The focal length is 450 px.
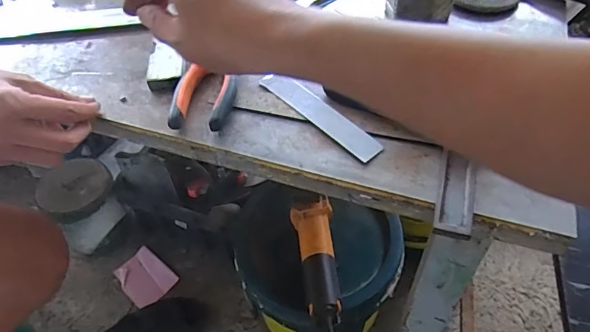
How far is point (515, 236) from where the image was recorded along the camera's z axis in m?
0.34

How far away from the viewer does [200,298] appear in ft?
3.69

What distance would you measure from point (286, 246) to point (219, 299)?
1.093ft

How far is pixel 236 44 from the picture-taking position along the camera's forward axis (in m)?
0.28

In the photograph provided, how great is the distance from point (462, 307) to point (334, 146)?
2.451 ft

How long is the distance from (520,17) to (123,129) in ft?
1.48

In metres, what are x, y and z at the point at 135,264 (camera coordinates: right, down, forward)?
(-0.407, 0.251, 1.183)

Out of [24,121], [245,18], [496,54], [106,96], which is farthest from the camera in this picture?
[106,96]

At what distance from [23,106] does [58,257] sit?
28.6 cm

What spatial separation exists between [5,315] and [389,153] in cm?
51.5

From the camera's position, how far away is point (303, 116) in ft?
1.36

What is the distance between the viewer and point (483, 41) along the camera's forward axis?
0.22m

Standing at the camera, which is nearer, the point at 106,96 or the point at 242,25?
the point at 242,25

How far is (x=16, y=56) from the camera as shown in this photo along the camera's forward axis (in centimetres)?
49.7

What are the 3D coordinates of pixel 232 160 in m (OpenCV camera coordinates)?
(-0.054, -0.005, 0.398)

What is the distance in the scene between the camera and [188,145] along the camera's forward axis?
409 millimetres

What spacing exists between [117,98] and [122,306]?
0.82 m

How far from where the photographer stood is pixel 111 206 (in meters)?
1.12

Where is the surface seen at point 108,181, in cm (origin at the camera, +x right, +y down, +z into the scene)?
(-44.6, 3.6, 111.2)

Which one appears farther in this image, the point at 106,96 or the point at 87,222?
the point at 87,222

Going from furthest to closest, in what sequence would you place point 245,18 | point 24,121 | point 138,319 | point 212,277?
point 212,277 > point 138,319 > point 24,121 > point 245,18

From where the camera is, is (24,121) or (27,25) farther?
(27,25)

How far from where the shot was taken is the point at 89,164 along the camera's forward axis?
1.12m
